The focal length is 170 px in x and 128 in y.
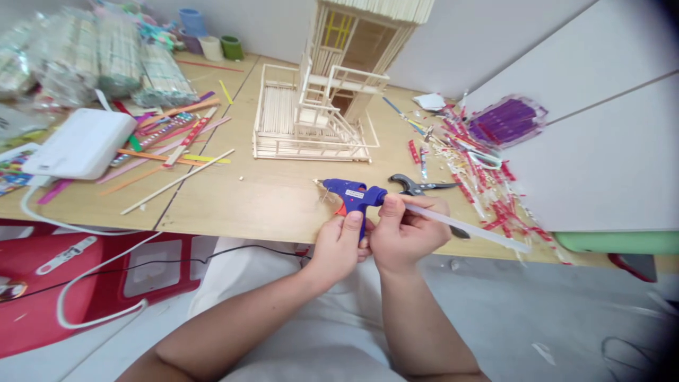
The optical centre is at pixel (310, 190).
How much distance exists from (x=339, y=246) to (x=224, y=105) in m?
0.410

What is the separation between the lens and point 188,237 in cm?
72.6

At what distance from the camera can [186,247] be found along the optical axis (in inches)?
28.43

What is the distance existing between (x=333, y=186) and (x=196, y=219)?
0.209 m

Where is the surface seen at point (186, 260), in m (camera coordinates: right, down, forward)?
(-0.539, 0.404, 0.722)

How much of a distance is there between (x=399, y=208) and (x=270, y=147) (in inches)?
10.16

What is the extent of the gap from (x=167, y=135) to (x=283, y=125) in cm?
20.7

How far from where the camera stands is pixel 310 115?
0.290 metres

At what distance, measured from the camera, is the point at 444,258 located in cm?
107.7

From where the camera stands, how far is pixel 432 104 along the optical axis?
514mm

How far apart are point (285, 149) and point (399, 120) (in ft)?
1.146

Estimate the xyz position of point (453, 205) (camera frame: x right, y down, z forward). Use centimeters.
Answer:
(30.2, 4.4, 34.9)

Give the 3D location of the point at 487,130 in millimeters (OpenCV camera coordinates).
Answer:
(486, -216, 455)

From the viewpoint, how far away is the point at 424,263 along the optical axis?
108.6 cm

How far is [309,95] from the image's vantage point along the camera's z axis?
0.317m

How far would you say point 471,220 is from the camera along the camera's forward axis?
0.336m

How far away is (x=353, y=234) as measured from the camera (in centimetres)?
19.4
